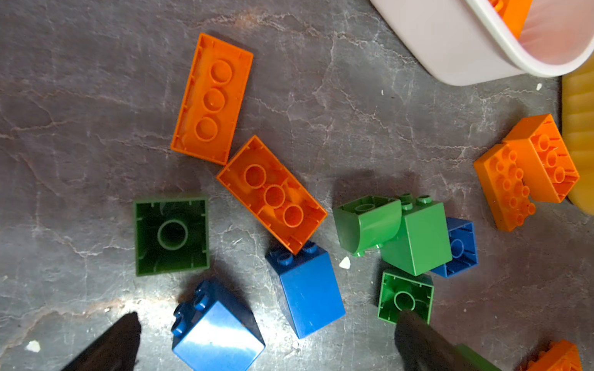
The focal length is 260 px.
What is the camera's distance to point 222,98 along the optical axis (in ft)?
0.480

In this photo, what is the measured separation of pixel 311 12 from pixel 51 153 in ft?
0.583

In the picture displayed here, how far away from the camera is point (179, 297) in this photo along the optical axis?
0.507 ft

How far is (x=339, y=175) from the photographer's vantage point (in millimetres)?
192

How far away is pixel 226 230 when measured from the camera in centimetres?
16.4

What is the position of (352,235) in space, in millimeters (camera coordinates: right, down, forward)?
(34, 30, 176)

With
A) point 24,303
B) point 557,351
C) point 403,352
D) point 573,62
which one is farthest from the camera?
point 557,351

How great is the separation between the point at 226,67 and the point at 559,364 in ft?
1.221

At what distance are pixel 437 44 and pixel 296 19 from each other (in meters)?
0.093

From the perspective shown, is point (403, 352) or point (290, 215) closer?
point (403, 352)

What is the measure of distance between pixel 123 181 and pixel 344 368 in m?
0.195

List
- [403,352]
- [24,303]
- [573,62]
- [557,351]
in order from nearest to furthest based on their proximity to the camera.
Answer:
[403,352], [24,303], [573,62], [557,351]

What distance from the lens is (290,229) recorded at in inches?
6.40

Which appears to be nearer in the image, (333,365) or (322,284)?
(322,284)

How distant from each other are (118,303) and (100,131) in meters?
0.093

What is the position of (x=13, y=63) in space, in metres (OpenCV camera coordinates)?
(-0.147, -0.059, 0.117)

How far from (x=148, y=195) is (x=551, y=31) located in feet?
0.934

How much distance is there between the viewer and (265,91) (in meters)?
0.169

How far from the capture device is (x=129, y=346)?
84mm

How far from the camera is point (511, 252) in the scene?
0.262 meters

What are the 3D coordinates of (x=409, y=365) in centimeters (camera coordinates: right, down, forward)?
(3.7, 5.6, 9.4)

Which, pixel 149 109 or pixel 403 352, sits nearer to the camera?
pixel 403 352

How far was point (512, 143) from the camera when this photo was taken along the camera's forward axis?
238mm
